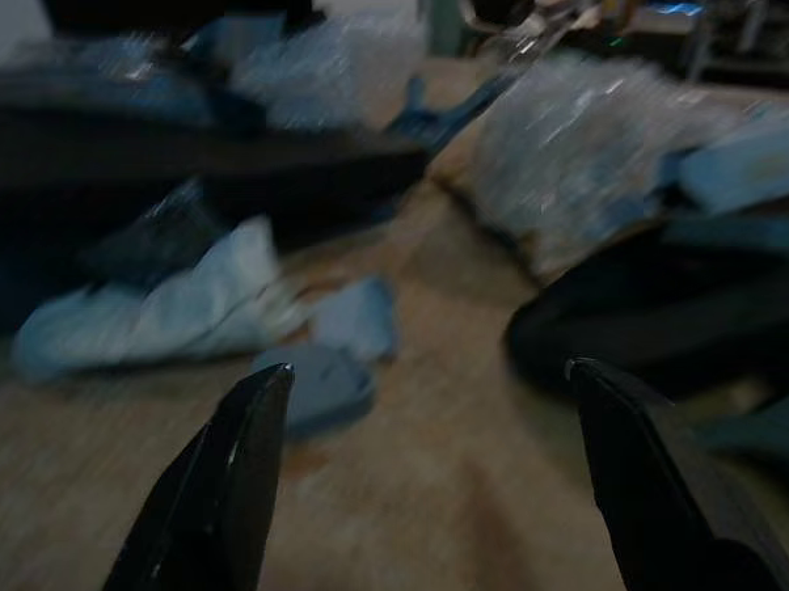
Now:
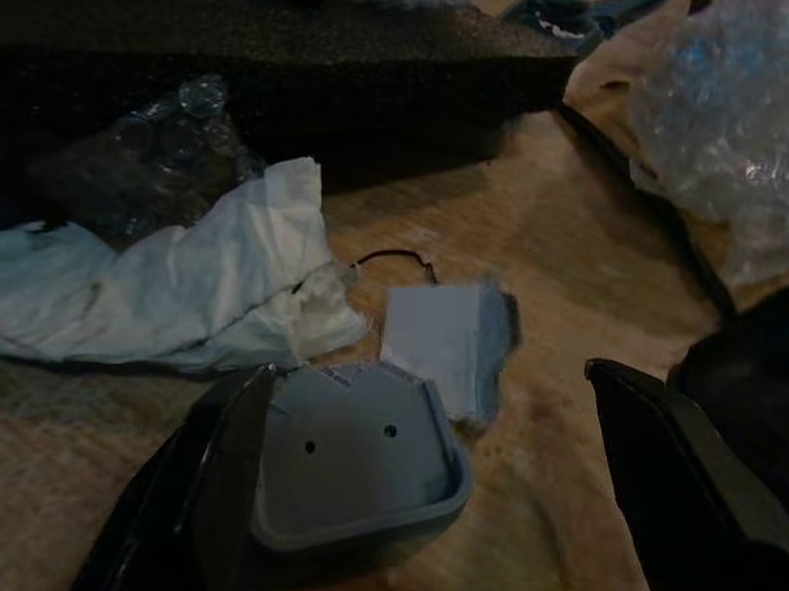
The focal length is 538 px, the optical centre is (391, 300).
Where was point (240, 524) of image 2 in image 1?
on the gripper
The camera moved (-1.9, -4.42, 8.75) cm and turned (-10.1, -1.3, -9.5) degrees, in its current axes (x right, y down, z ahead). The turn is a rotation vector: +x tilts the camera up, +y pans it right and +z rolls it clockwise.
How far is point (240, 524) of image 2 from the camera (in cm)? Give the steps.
Match in image 1: it moves with the camera, so can't triangulate
Depth by eye ≈ 8.1 cm
